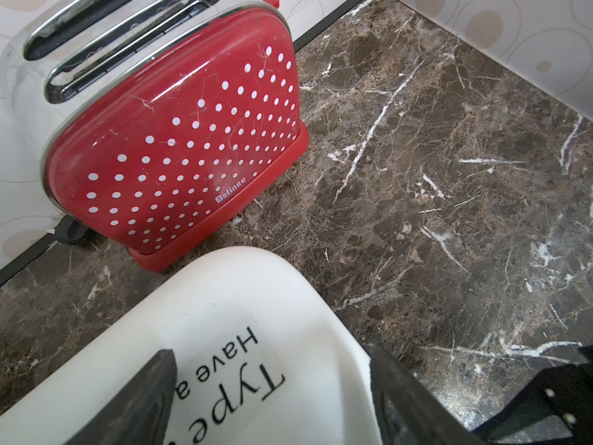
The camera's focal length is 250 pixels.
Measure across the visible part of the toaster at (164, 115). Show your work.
Physical size ≈ 22.2 cm
Edges: (39, 163), (296, 66)
Size in the image = sqrt((296 - 39)^2 + (163 - 66)^2) = 275 px
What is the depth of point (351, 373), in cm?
9.5
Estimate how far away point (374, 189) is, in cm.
34.4
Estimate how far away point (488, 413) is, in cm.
26.1
